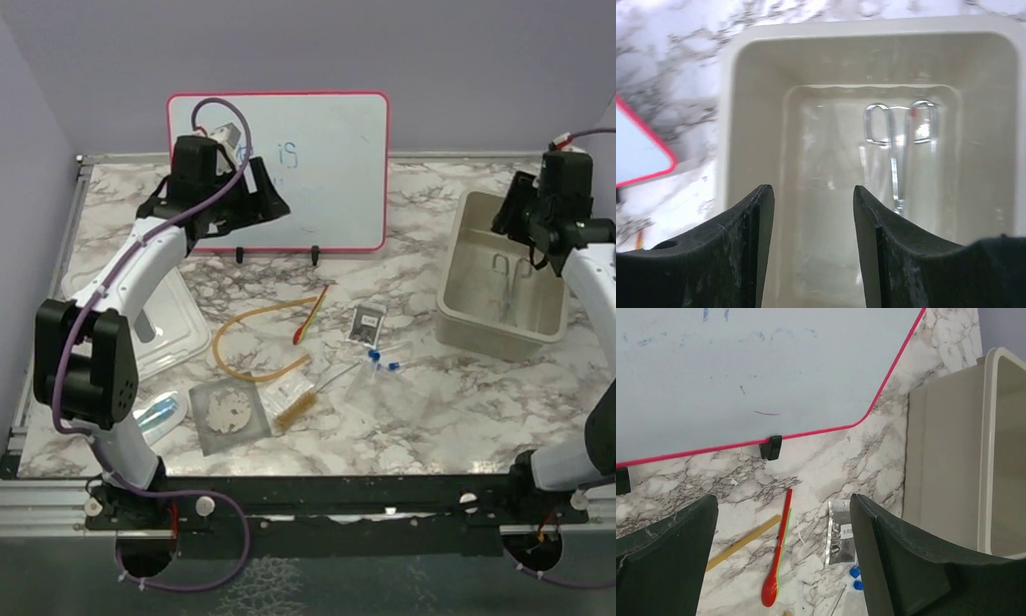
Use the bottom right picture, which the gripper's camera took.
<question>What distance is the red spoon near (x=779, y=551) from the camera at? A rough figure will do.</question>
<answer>That's 339mm.</answer>
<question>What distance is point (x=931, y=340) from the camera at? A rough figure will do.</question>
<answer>That's 550mm.</answer>
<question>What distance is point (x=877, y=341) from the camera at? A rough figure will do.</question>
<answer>That's 284mm.</answer>
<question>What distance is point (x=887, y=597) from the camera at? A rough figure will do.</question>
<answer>That's 93mm.</answer>
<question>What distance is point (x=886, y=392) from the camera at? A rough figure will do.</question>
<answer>That's 469mm.</answer>
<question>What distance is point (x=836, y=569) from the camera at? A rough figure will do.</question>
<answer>That's 401mm.</answer>
